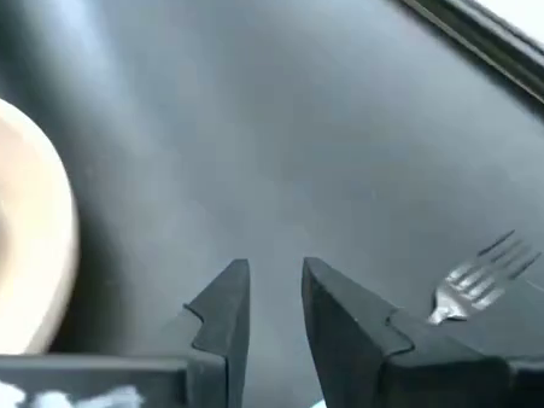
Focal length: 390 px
In this picture, how far from the camera is the surface at (328,289), in millimeters? Tell me briefly.

Estimated at 84 millimetres.

Give the depth of the surface at (261,274) relative to the camera. [millimeters] Tell me briefly.

It's about 210 millimetres away.

Say the depth of the surface at (401,159). [millimeters] Tell me briefly.

Roughly 254 millimetres from the viewpoint.

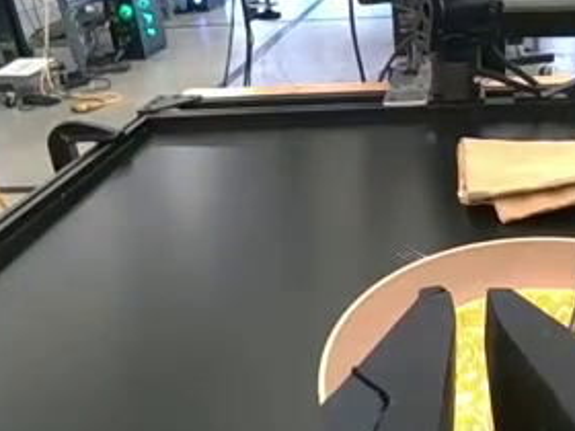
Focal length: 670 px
In this picture, how far from the camera is the surface at (261,304), in millimeters? Tell me briefly.

Estimated at 454 millimetres.

Give the depth of the surface at (150,255) relative to the camera. [millimeters] Tell me briefly.

It's about 540 millimetres away.

Say the depth of the surface at (343,154). [millimeters] Tell me briefly.

Roughly 672 millimetres from the viewpoint.

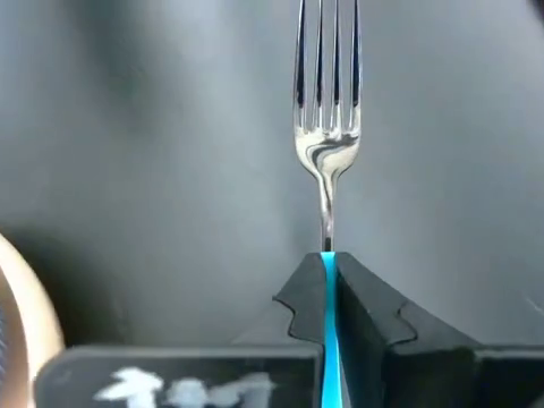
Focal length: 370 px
In this picture, how far from the camera is the surface at (500,167), in millimeters? Tell me briefly.

Estimated at 208 millimetres.

Give the depth of the surface at (26,105) relative to the camera. [millimeters] Tell me briefly.

It's about 239 millimetres away.

Say the depth of the surface at (130,307). [millimeters] Tell me briefly.

Roughly 197 millimetres from the viewpoint.

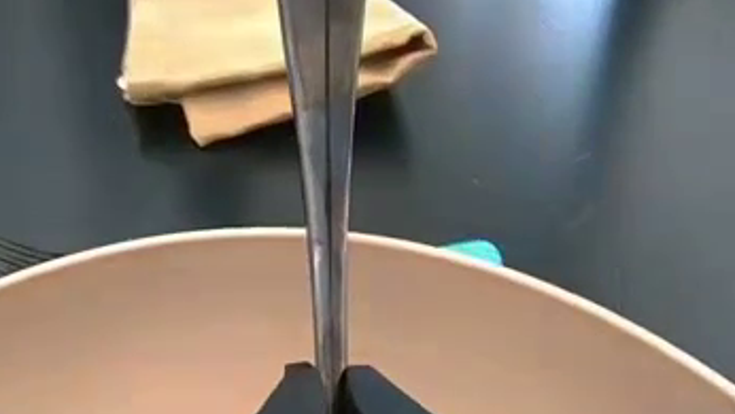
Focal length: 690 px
In this picture, how far from the camera is the surface at (434,376), in millimeters? Tell me briefly.

Estimated at 164 millimetres.

Give the depth of the surface at (200,251) relative to the camera. [millimeters] Tell me briefly.

It's about 161 millimetres away.

Say the depth of the surface at (453,141). [millimeters] Tell me briefly.

Roughly 283 millimetres from the viewpoint.

